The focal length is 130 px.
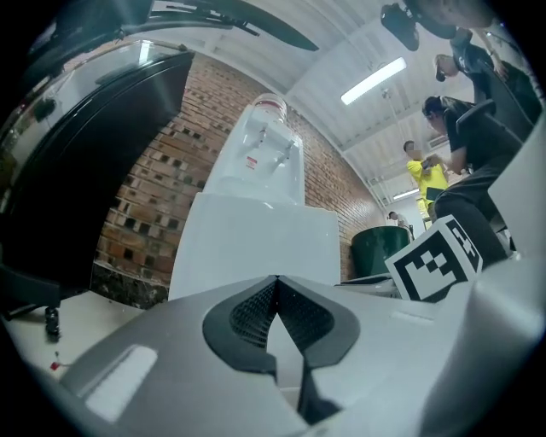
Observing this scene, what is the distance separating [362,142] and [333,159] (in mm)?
1025

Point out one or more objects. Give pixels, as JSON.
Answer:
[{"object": "door", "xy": [257, 242]}]

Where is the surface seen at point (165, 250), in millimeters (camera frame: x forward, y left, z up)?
(436, 452, -140)

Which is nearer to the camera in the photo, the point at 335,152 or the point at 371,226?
the point at 335,152

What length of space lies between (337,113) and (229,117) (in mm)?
2091

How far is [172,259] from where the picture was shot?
443mm

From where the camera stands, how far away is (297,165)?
465mm

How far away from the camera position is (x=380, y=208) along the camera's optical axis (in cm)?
385.6

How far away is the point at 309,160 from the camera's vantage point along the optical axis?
1.346 metres

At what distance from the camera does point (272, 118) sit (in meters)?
0.448

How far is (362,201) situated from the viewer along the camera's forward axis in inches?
90.31

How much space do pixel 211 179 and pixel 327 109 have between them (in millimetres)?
2596

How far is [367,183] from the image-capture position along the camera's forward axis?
3.075 meters

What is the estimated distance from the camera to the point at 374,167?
2.669m

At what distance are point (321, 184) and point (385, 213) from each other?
425.1 centimetres

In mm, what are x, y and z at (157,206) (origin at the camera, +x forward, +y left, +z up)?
(451, 514, 48)

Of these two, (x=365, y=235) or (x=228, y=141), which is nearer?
(x=228, y=141)

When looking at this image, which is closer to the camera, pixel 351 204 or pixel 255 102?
pixel 255 102
